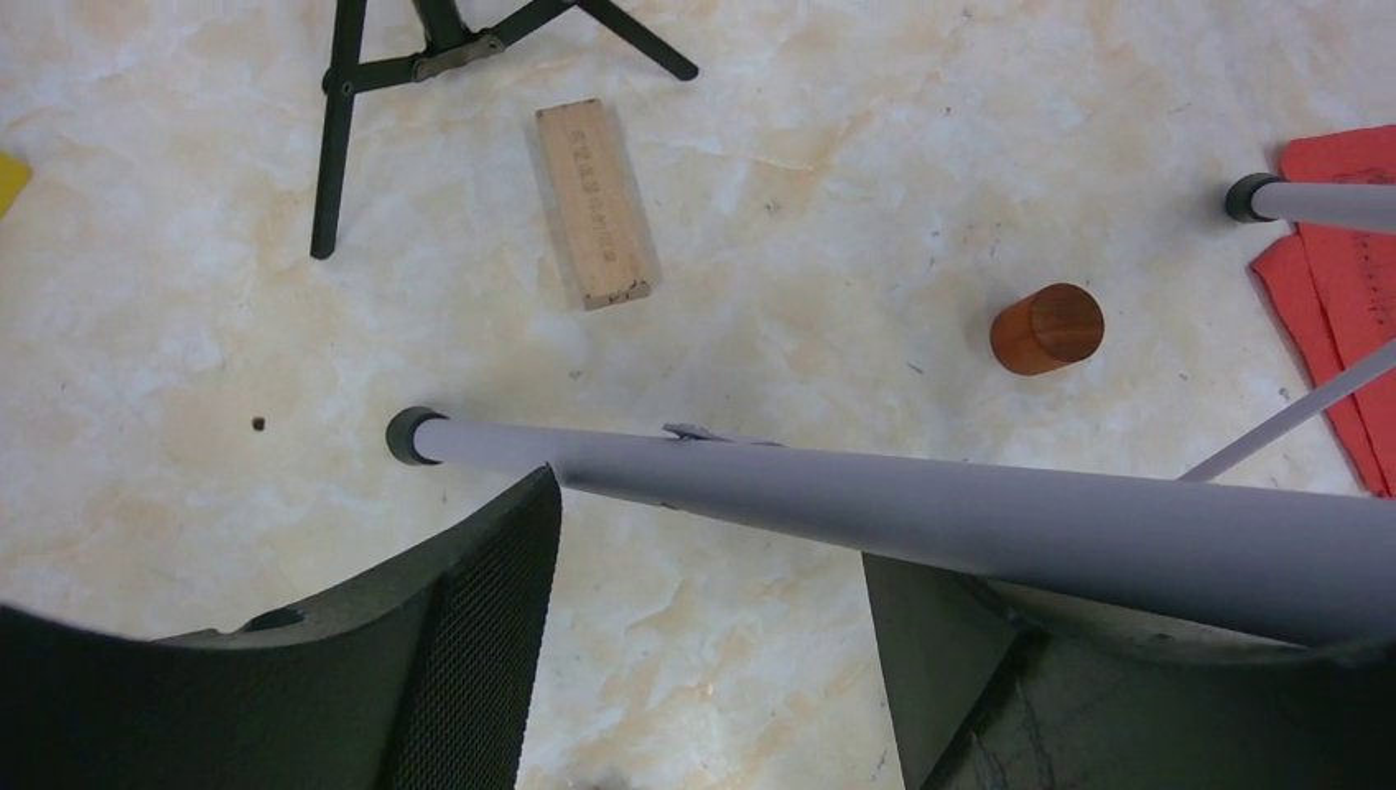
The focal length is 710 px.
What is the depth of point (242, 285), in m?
0.255
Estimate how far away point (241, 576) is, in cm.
24.0
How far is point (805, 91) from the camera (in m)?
0.288
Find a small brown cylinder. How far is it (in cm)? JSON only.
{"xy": [1049, 328], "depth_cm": 25.0}
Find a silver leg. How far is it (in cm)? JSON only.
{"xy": [1258, 560], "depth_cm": 7.4}
